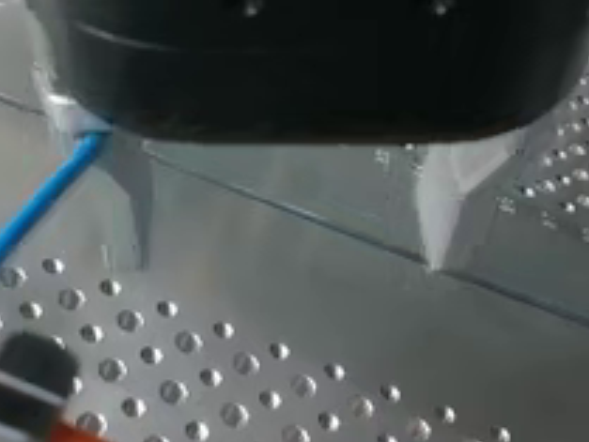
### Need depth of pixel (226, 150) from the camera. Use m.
0.35 meters

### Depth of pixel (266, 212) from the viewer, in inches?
13 inches

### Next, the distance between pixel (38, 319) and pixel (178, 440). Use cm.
6 centimeters

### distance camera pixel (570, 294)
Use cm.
36 centimeters

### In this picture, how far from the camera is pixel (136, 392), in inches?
10 inches

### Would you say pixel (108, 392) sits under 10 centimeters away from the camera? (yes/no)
no

